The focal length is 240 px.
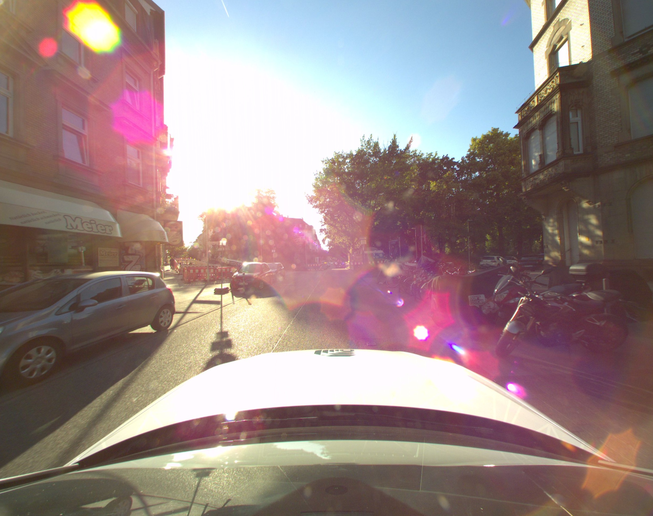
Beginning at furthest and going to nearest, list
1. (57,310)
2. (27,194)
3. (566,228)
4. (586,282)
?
1. (566,228)
2. (27,194)
3. (586,282)
4. (57,310)

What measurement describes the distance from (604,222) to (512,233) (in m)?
36.3

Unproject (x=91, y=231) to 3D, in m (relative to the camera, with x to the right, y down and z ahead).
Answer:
(-7.82, -0.80, 7.98)

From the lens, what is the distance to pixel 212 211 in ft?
202

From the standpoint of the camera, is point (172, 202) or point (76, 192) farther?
point (172, 202)

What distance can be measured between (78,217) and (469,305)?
37.7 ft

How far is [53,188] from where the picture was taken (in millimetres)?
8237

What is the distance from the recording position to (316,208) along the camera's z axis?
23.7 meters

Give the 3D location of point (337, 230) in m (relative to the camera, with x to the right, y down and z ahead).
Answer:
(1.14, -4.58, 42.92)

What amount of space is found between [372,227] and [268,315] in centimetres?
3209

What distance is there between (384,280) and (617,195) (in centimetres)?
1002

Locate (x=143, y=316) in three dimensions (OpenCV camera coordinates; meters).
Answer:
(-4.13, 1.29, 5.38)

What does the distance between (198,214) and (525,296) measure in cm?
7898

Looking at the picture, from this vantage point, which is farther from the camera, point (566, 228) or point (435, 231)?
point (435, 231)

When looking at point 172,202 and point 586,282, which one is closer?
point 586,282

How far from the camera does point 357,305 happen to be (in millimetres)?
7866

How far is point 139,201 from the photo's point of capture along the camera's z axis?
1187 centimetres

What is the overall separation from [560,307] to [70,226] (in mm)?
11906

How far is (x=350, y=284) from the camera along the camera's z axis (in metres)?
14.6

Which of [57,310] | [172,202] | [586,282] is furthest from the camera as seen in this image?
[172,202]

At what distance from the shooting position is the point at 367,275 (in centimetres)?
2107

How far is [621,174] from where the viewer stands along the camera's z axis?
9380mm

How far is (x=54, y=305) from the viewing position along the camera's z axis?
382cm
